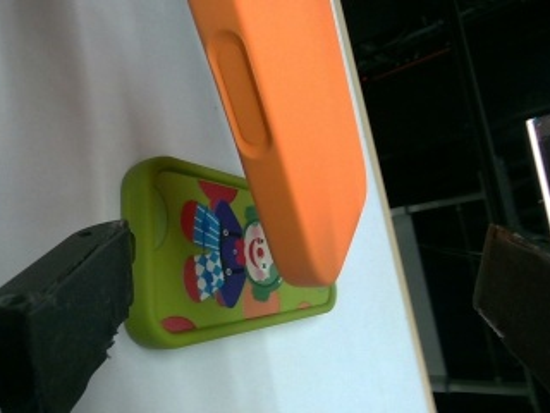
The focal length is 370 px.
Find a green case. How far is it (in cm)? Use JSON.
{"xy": [212, 289], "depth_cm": 15.8}
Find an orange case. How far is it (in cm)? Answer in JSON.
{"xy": [270, 40], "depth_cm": 7.5}
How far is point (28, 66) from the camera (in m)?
0.123
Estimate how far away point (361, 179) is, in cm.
13.1
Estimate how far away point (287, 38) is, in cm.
8.4
